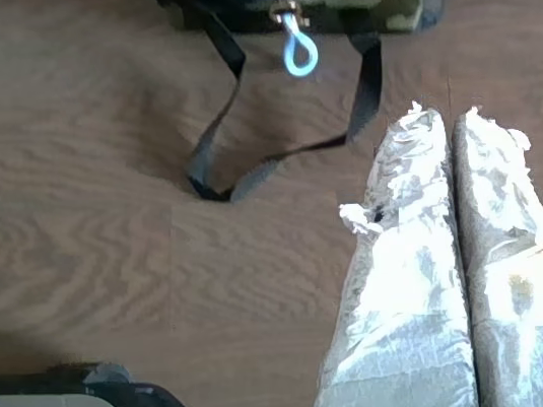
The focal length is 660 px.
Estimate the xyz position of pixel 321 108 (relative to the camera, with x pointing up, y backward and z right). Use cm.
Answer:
(10.1, -69.3, 5.4)

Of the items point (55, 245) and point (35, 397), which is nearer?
point (35, 397)

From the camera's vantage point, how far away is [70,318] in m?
0.73

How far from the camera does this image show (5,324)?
2.446 ft

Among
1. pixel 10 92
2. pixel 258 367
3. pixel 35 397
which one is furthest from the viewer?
pixel 10 92

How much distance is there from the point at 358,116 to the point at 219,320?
0.815 ft

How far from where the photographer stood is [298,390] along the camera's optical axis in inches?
25.54

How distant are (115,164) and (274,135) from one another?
0.18 meters

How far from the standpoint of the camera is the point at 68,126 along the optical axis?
770 millimetres

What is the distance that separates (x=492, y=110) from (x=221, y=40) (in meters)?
0.27

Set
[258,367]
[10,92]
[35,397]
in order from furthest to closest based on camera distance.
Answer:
[10,92] > [258,367] > [35,397]

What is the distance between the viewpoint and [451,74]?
66.2cm

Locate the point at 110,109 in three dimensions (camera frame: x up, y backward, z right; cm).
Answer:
(10.5, -76.0, -17.3)

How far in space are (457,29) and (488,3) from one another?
0.148 feet

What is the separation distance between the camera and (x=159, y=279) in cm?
70.8

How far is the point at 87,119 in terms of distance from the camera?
76.5 cm

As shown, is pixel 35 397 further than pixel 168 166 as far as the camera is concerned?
No

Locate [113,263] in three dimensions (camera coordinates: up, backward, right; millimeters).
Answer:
(-62, -725, -160)

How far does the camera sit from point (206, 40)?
0.74m

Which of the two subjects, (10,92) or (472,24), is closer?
(472,24)

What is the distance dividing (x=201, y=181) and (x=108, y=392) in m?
0.30

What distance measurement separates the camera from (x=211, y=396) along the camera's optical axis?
67.3cm

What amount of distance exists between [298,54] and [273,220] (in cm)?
17.6
